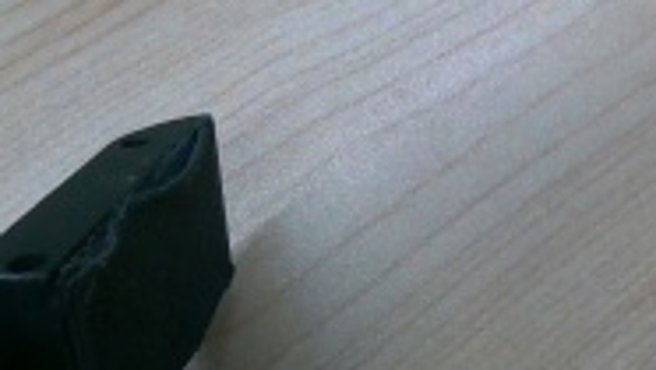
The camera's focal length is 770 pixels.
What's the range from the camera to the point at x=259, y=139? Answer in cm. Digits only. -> 11.7
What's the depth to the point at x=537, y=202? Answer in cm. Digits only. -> 10.7
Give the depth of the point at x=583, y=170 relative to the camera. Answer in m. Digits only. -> 0.107
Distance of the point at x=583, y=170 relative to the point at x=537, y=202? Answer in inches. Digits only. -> 0.3
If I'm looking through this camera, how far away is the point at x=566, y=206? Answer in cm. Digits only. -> 10.5
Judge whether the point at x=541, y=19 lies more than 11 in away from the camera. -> no
